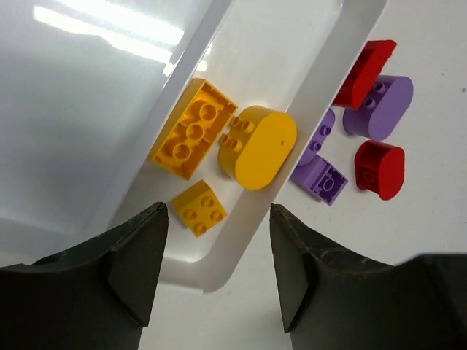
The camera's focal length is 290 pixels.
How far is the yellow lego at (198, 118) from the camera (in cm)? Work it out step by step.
Physical size: about 6.2 cm
Edges: (166, 168), (217, 90)
Apparent size = sqrt((217 - 166)^2 + (168 - 90)^2) = 93 px
Distance from the camera = focal length * physical size / apparent size = 290 * 6.2 / 93 = 19.3 cm
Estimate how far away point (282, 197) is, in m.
0.285
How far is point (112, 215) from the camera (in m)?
0.177
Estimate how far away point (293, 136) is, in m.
0.220
